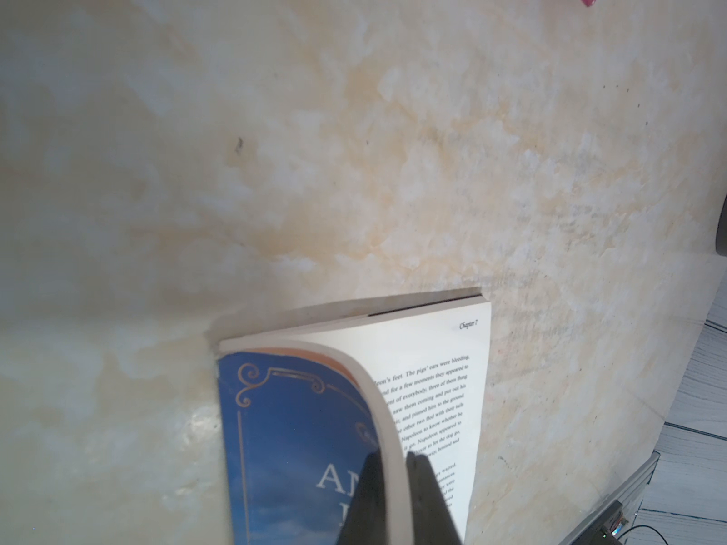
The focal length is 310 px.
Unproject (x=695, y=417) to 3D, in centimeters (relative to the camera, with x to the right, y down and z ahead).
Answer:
(67.1, 27.3, 55.9)

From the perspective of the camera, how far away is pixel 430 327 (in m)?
0.165

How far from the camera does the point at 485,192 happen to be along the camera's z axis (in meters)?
0.162

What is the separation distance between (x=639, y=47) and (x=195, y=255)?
29.4cm

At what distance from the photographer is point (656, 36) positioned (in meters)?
0.205

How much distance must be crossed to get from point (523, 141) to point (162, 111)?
16.6 cm

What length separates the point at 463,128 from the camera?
0.473 feet

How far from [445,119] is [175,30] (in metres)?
0.102

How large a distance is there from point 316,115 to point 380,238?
0.171 feet

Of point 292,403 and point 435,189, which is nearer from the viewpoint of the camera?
point 292,403

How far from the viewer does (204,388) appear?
116mm

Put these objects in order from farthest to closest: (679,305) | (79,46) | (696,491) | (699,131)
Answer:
(696,491) → (679,305) → (699,131) → (79,46)

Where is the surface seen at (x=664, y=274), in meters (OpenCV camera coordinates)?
(0.357, 0.001, 0.337)

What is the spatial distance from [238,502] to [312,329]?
0.079 m

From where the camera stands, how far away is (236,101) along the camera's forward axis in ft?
0.328

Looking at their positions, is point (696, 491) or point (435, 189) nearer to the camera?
point (435, 189)

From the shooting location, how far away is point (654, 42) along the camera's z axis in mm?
205

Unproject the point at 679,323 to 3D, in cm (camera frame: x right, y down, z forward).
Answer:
(48.3, 7.2, 43.1)

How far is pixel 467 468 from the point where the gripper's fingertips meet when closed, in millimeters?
170

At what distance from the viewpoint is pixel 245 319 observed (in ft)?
0.386

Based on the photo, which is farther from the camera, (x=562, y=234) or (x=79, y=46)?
(x=562, y=234)

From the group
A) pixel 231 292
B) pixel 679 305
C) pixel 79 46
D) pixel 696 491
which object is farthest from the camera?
pixel 696 491

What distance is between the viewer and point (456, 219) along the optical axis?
0.513 feet

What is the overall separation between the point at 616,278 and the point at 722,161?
239 mm

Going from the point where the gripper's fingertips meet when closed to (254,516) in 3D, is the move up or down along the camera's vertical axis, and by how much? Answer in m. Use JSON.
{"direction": "down", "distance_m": 0.049}

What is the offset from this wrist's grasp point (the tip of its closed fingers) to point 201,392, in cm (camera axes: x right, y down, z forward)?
(-6.6, -1.1, 2.3)

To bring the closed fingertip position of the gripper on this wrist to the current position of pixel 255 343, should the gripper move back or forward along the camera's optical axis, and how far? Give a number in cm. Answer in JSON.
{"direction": "forward", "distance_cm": 2.4}
